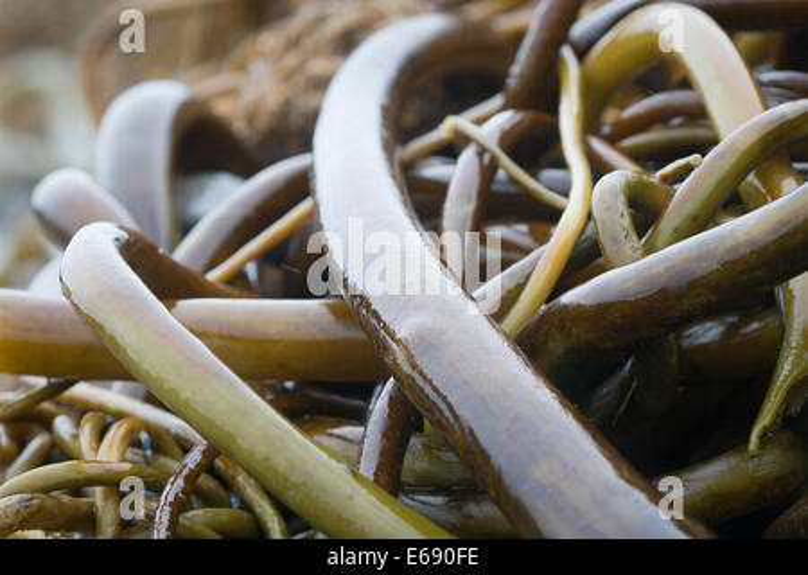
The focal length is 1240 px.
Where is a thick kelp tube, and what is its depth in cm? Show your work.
Position in the image: (480, 351)
Edges: (340, 70), (573, 534)
Apparent size = sqrt((573 - 340)^2 + (534 - 70)^2) = 519 px
Real size ≈ 20.0 cm
Depth = focal length * real size / apparent size = 1240 * 20.0 / 519 = 47.8 cm
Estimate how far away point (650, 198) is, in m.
0.551
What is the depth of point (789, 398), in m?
0.496
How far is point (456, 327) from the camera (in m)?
0.490
